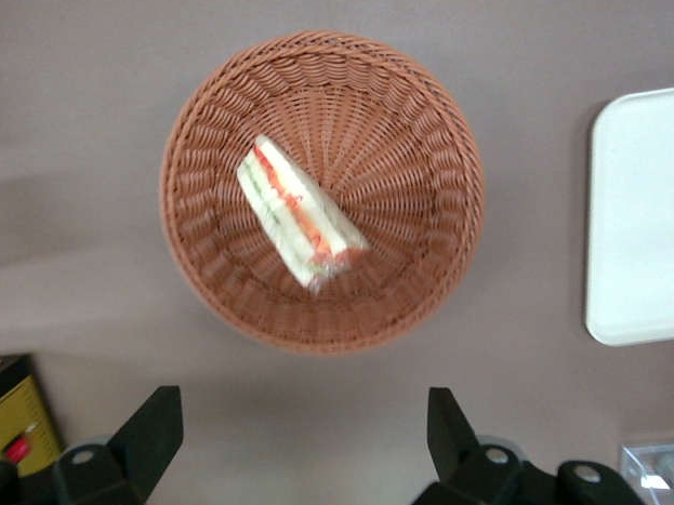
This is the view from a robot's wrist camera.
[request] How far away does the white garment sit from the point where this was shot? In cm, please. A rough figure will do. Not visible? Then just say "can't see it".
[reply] can't see it
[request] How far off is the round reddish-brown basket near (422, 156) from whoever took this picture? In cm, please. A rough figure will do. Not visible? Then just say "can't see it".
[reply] 41 centimeters
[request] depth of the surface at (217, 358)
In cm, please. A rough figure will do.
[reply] 49 centimeters
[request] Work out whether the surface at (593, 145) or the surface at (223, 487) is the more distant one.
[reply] The surface at (223, 487)
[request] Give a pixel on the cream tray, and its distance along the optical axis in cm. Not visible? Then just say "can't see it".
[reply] (639, 211), 43 centimeters
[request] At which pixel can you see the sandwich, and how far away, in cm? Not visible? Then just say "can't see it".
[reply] (299, 228), 33 centimeters
